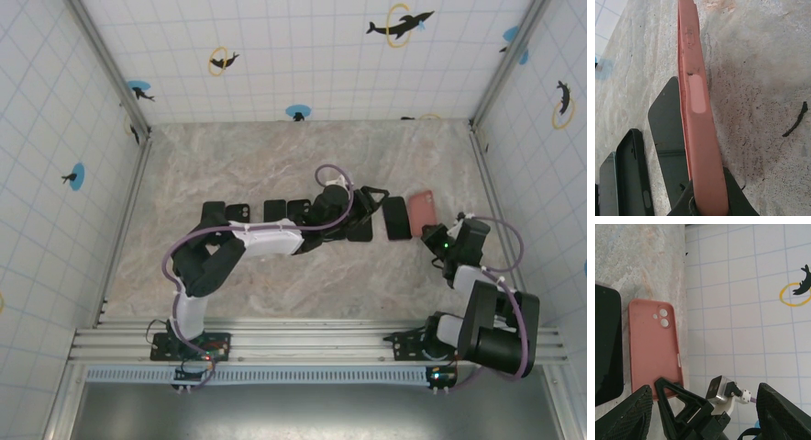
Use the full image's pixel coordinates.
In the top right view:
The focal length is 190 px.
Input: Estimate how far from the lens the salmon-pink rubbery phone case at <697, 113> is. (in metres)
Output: approx. 0.073 metres
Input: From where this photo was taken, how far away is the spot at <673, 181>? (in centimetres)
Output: approx. 17.8 centimetres
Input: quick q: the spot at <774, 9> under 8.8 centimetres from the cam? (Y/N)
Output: N
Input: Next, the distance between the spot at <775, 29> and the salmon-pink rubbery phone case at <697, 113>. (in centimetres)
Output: approx. 10.5 centimetres
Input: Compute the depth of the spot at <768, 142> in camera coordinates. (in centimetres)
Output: approx. 12.5 centimetres
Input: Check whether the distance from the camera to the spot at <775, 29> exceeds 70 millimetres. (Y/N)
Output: Y
